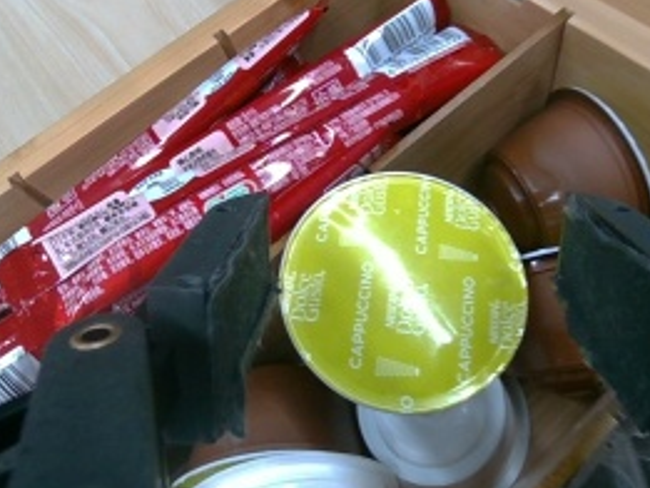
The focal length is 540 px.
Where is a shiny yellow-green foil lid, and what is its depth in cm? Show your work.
Position in the image: (402, 277)
Edges: (404, 175), (404, 412)
Apparent size = 412 − 175 = 237 px
True size ≈ 5.2 cm
Depth = focal length × true size ÷ apparent size = 540 × 5.2 ÷ 237 = 11.8 cm
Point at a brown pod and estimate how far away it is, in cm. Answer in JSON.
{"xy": [297, 414], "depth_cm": 12.9}
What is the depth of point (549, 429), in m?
0.154
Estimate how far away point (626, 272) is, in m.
0.074
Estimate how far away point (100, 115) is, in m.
0.154
